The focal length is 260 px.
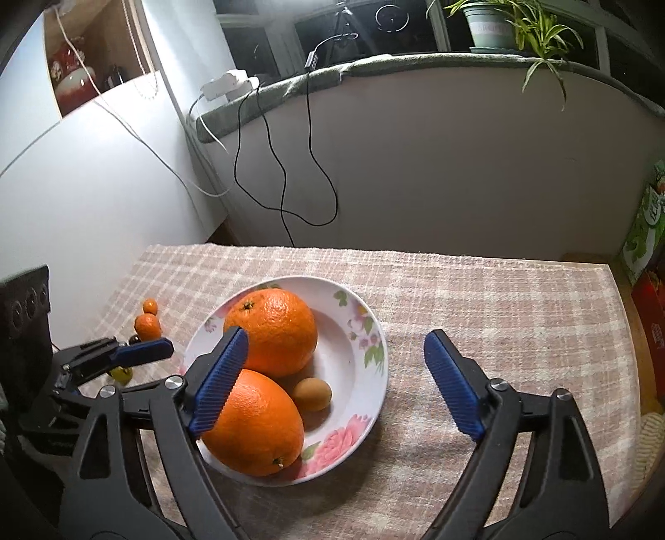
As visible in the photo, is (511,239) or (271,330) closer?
(271,330)

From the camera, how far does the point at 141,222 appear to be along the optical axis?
48.4 cm

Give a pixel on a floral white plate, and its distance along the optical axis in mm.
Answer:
[366,362], 166 mm

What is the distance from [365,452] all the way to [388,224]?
0.509m

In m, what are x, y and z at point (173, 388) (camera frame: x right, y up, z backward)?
(-0.052, -0.041, -0.064)

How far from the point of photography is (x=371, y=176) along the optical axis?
514 mm

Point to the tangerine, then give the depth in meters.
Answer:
[147, 327], 0.247 meters

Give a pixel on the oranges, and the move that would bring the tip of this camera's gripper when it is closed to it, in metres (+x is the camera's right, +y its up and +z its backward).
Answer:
[256,422], offset (-0.040, -0.044, 0.023)

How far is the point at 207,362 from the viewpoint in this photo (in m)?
0.083

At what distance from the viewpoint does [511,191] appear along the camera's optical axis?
1.373 ft

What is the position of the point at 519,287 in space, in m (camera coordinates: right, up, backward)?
(0.173, -0.023, -0.193)

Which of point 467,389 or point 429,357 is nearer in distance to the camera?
point 467,389

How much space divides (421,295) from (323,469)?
167mm

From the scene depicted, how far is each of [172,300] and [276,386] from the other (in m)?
0.267

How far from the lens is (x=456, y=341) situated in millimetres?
181

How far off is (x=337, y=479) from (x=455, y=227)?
0.533 metres

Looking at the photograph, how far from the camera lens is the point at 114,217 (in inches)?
16.26

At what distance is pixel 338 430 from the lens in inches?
5.39

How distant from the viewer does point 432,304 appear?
0.696 ft

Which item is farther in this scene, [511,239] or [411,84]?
[511,239]
